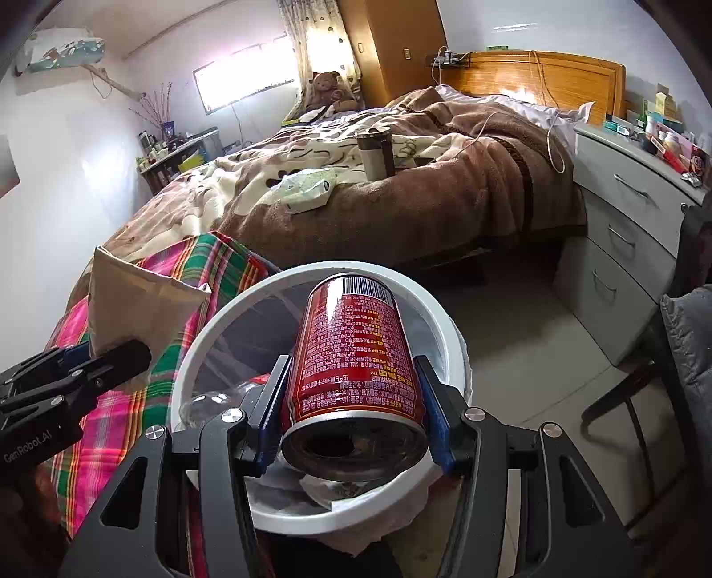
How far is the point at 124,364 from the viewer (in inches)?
4.07

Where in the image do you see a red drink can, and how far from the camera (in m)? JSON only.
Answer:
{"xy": [356, 351], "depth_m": 0.092}

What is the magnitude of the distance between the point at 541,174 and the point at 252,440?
0.747 meters

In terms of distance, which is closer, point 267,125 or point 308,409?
point 308,409

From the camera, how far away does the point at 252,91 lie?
6.286ft

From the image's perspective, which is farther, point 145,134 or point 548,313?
point 145,134

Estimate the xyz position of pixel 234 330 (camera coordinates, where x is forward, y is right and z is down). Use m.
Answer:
(0.265, -0.119, 0.036)

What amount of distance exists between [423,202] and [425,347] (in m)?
0.391

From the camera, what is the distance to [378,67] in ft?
4.650

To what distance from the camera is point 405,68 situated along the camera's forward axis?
1.372 m

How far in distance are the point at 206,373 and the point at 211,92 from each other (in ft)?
9.162

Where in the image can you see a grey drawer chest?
(631, 231)

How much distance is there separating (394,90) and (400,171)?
1475 millimetres

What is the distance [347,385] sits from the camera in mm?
81

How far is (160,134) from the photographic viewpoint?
73.05 inches

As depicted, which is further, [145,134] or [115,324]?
[145,134]

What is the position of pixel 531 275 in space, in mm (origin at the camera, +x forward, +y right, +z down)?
(836, 657, -73)

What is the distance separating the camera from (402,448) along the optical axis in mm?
83

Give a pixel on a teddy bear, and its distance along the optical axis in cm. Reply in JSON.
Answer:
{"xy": [324, 87], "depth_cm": 188.9}

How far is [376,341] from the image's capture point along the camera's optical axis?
0.097 m
